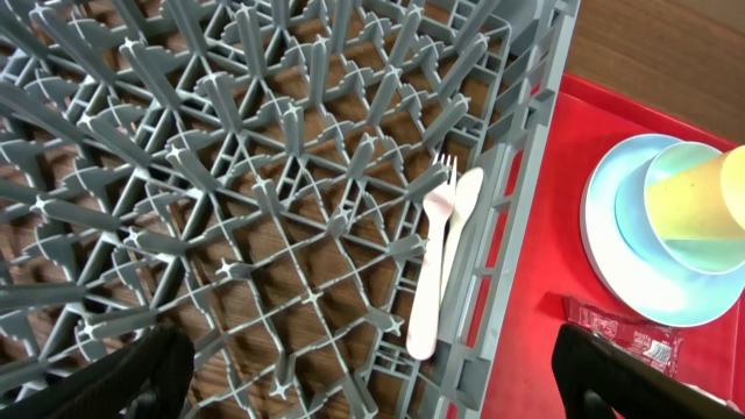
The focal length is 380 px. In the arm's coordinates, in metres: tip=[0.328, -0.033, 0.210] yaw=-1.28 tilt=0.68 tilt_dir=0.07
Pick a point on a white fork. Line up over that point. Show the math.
White fork: at (433, 268)
Spot straight below the gripper: (323, 306)
Offset right in the picture ≈ 0.081 m
Offset up in the picture ≈ 0.030 m
Picture right, in the arm's axes = (cos(yaw), sin(yaw)) = (cos(-1.28), sin(-1.28)) = (0.287, -0.958)
Picture up, in the arm's axes = (-sin(yaw), cos(yaw)) = (0.958, 0.287)
Move = offset right · picture right + offset up · picture up = 0.081 · (0.287, -0.958) + 0.030 · (0.958, 0.287) = (0.052, -0.069) m
Target = tip + move = (0.328, -0.033) + (0.052, -0.069) = (0.380, -0.102) m
Length of the move = √(0.052² + (-0.069)²) = 0.086 m
Lined up before moving (within 0.02 m)? 0.086 ≥ 0.02, so no
